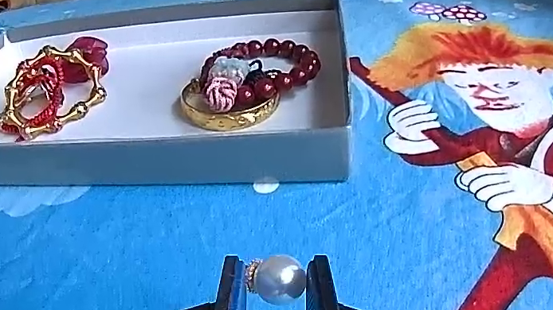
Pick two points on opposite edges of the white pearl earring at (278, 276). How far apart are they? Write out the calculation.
Physical size ≈ 1.3 cm
Opposite edges: (278, 255), (278, 304)
Apparent size = 304 - 255 = 49 px
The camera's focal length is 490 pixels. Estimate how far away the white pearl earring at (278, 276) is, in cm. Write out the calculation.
Distance = focal length × physical size / apparent size = 490 × 1.3 / 49 = 13.0 cm
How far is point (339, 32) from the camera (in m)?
0.324
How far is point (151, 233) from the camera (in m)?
0.226
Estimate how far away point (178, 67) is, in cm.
34.3
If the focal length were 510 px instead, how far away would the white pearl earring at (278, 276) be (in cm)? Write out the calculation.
Distance = focal length × physical size / apparent size = 510 × 1.3 / 49 = 13.5 cm
